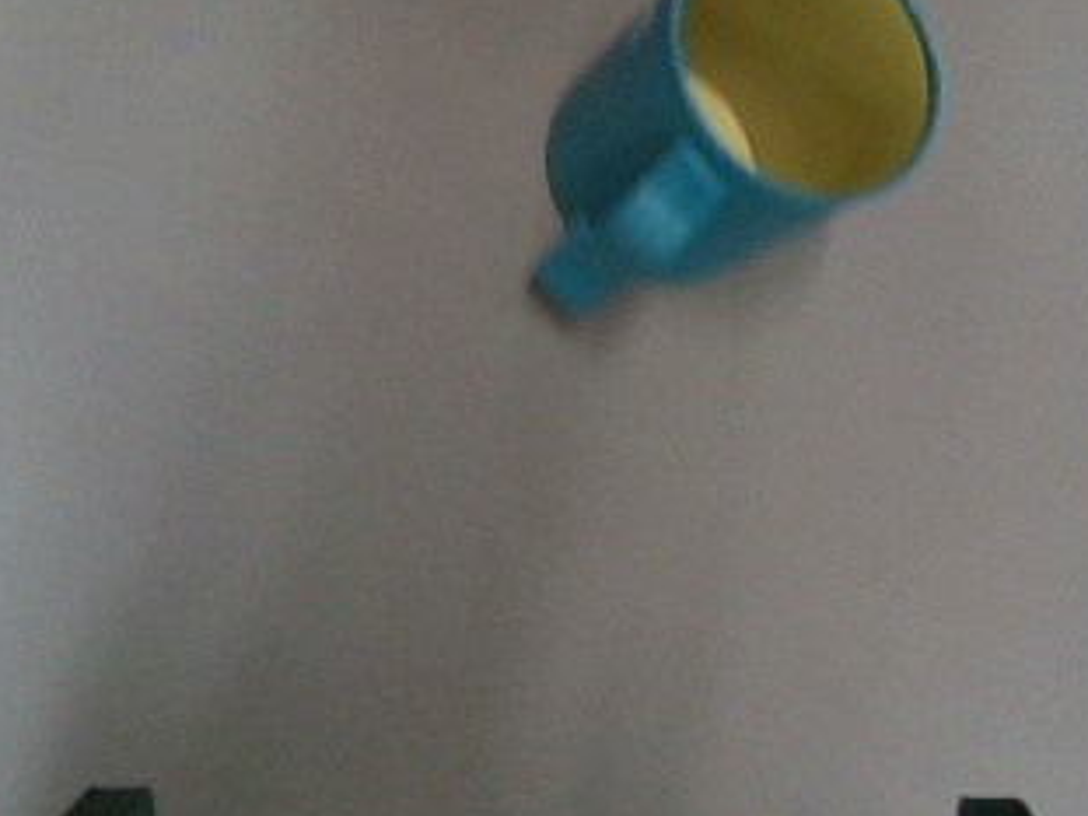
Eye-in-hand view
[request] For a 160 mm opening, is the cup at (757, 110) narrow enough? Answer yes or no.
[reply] Yes.
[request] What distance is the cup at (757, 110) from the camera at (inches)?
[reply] 16.3
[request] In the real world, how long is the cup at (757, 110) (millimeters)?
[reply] 119
